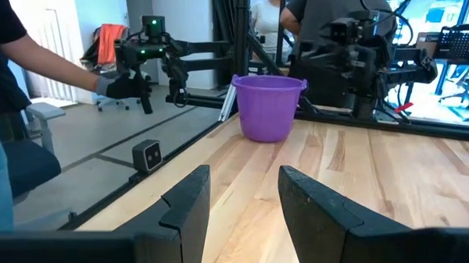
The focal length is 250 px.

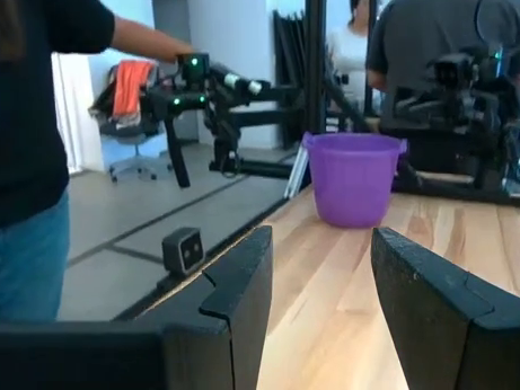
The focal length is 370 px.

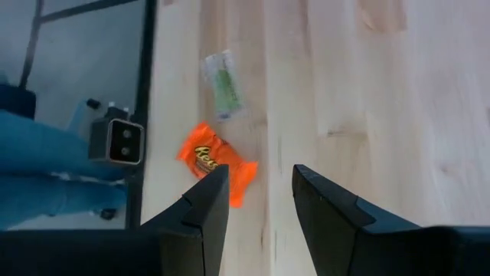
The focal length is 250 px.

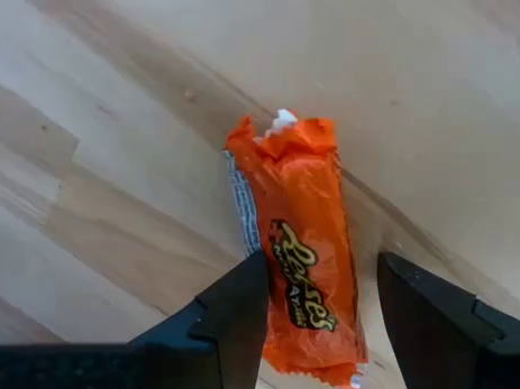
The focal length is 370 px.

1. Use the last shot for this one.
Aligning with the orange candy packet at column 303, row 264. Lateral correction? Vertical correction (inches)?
0.3 inches left; 0.4 inches up.
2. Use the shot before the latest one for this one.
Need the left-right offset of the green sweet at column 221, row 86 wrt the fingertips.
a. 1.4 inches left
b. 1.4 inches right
a
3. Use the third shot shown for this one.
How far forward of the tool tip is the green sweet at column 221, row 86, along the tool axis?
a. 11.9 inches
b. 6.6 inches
b
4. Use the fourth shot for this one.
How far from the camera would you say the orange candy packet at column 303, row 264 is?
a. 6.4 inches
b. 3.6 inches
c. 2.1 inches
b
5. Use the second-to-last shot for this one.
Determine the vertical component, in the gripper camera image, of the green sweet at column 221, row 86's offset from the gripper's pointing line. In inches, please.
0.6 inches up.
